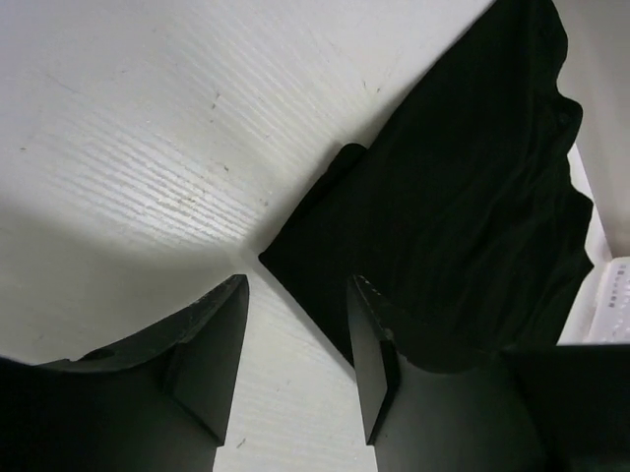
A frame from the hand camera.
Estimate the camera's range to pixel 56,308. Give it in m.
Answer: I'd estimate 0.121 metres.
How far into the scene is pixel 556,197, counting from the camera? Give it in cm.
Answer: Around 40.4 centimetres.
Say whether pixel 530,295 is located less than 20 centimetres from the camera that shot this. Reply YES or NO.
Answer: NO.
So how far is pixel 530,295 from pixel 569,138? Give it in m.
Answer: Around 0.166 metres, point to point.
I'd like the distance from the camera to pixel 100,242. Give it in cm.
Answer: I'd estimate 12.7 centimetres.
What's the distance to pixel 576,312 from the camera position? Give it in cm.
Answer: 51.4 centimetres.
